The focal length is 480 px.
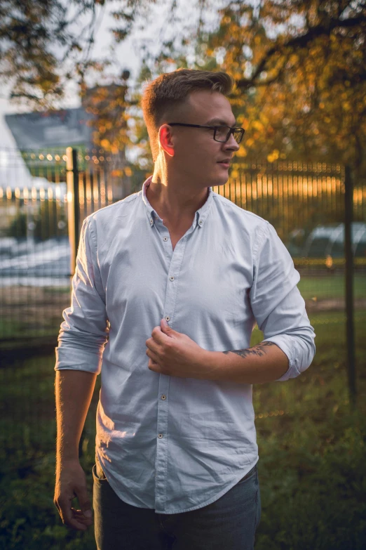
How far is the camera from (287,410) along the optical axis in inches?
222

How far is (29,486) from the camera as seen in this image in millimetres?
4027

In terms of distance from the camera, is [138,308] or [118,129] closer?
[138,308]

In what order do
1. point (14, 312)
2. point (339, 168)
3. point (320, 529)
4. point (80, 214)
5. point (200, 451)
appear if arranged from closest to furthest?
point (200, 451) < point (320, 529) < point (80, 214) < point (339, 168) < point (14, 312)

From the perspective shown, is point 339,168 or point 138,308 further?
point 339,168

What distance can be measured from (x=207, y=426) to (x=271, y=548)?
7.31 ft

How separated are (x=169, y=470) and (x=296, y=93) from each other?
7440 mm

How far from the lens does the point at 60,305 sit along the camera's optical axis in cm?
727

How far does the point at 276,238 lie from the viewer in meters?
1.70

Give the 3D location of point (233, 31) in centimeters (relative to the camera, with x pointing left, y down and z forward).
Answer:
(-71, -345, 675)

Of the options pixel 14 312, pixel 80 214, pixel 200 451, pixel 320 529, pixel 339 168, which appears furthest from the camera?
pixel 14 312

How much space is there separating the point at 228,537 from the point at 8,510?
9.00 feet

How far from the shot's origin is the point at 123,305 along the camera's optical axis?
1.62 meters

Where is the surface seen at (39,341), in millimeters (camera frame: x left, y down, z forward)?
(1764, 811, 5855)

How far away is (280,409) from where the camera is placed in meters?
5.73

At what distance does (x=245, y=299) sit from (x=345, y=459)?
3.43 meters

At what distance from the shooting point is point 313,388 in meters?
6.34

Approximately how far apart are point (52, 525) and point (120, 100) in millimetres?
5257

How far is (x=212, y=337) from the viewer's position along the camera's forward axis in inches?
62.3

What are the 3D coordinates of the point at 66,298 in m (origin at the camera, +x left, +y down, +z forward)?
(1.57, 0.31, 6.41)

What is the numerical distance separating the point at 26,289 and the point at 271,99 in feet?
17.6

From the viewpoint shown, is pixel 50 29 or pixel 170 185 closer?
pixel 170 185

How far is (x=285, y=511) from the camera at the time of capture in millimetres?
3648
